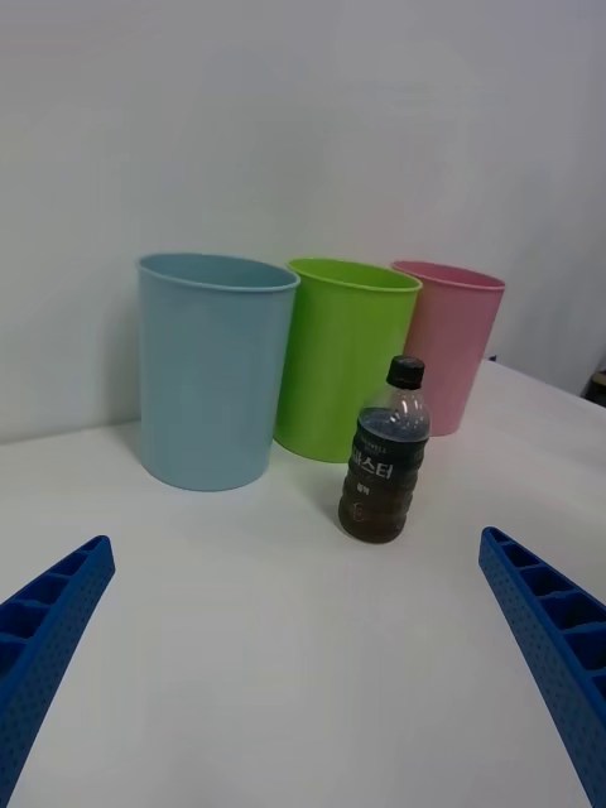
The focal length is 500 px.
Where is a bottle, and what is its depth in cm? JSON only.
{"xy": [390, 442], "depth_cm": 40.4}
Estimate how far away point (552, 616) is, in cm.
11.0
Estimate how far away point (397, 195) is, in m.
0.691
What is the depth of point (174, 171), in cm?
50.0
